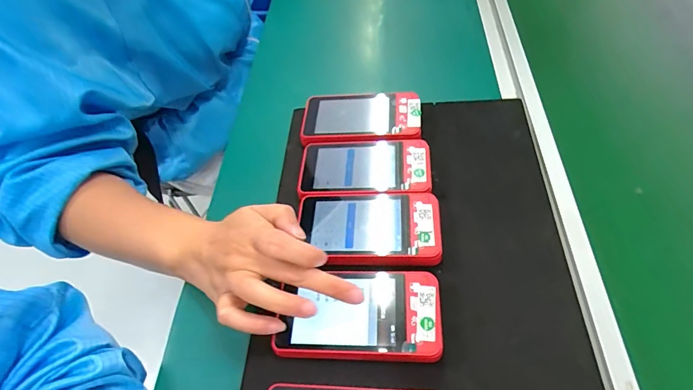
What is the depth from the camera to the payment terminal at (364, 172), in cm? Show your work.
Edges: (299, 172), (430, 166)
Actual span across the view ≈ 12.1 cm
Span in pixels = √((430 - 299)² + (172 - 166)²) = 131 px
Focal length ≈ 400 px
Distance = focal length · actual span / span in pixels = 400 · 12.1 / 131 = 36.9 cm
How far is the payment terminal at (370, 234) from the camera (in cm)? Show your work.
Edges: (300, 224), (440, 224)
Actual span across the view ≈ 11.5 cm
Span in pixels = 440 - 300 = 140 px
Distance = focal length · actual span / span in pixels = 400 · 11.5 / 140 = 32.9 cm
